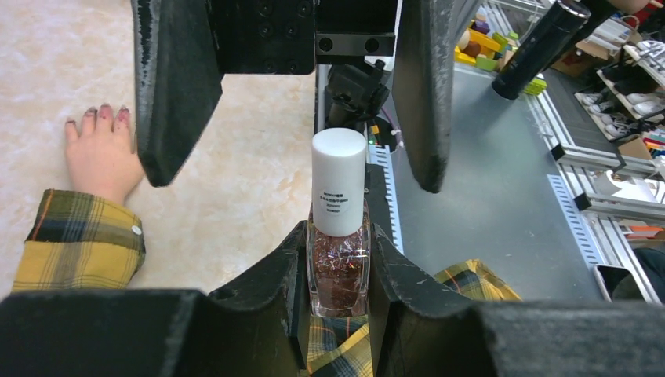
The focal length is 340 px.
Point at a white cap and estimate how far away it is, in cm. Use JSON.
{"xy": [338, 143], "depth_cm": 9.4}
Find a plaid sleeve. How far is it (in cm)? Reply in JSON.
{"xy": [84, 253], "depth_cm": 32.4}
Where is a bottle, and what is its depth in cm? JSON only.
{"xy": [338, 223], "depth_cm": 10.5}
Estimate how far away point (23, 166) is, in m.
0.411
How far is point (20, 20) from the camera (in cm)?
53.5
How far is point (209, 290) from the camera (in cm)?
39.2
